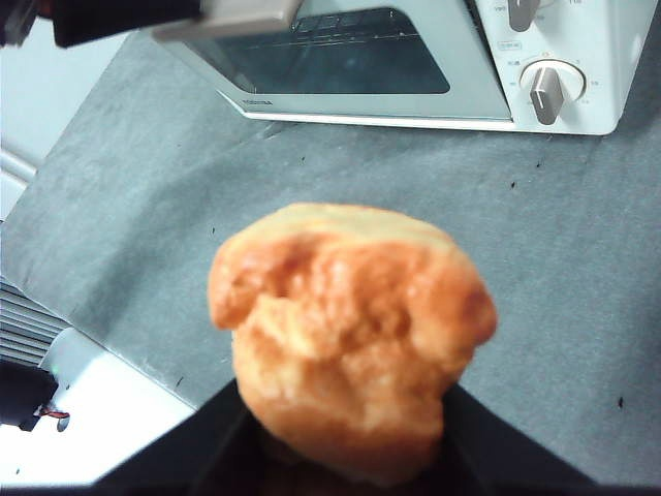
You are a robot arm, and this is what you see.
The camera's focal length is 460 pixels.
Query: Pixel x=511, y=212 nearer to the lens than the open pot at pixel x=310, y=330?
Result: No open pot in view, so I can't say.
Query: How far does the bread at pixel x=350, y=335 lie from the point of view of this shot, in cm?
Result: That's 7.3 cm.
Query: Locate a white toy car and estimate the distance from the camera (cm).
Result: There isn't a white toy car in this view.
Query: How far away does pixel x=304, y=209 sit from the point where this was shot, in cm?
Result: It's roughly 9.5 cm from the lens.
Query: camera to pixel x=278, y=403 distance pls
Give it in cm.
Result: 7.2 cm.
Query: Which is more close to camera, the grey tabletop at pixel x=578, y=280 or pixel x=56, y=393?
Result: Should be the grey tabletop at pixel x=578, y=280.
